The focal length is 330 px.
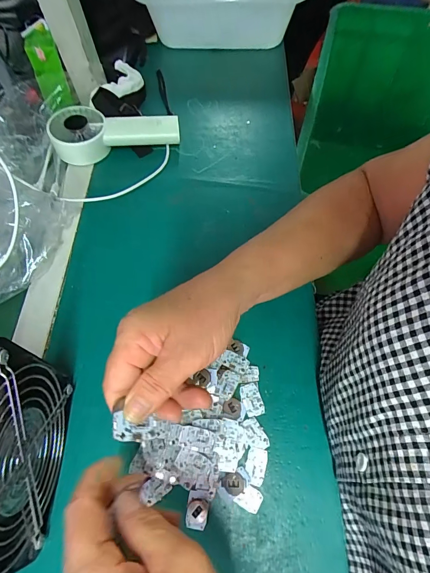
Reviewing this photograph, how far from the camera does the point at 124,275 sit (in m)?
0.41

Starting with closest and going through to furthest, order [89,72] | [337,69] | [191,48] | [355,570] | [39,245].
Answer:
[355,570], [39,245], [89,72], [191,48], [337,69]

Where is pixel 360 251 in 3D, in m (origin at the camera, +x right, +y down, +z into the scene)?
(0.142, -0.034, 0.323)

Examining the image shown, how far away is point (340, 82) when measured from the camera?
885 millimetres

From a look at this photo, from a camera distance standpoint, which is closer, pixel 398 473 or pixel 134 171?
pixel 398 473

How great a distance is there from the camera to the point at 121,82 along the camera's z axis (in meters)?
0.51

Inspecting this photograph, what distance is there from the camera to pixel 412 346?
20.4 centimetres

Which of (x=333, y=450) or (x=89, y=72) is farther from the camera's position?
(x=89, y=72)

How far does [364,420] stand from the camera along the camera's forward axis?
9.48 inches

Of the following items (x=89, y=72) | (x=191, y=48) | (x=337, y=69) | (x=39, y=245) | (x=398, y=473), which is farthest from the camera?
(x=337, y=69)

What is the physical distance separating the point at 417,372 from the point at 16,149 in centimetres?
51.7

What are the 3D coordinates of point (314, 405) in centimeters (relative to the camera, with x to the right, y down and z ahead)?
(9.8, 11.8, 32.9)

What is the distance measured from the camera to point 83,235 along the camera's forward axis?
17.03 inches

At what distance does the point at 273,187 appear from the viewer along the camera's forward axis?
0.46 metres

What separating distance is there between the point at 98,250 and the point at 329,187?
0.934 ft

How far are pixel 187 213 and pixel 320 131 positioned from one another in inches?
29.01

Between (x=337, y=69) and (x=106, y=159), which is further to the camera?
(x=337, y=69)

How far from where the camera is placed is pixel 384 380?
0.22 m

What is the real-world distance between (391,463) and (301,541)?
129mm

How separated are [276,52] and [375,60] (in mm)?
435

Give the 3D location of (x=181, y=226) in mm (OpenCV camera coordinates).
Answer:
(-44, -80, 441)

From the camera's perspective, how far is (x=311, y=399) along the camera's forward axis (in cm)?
33.2

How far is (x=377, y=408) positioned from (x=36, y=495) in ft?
0.89
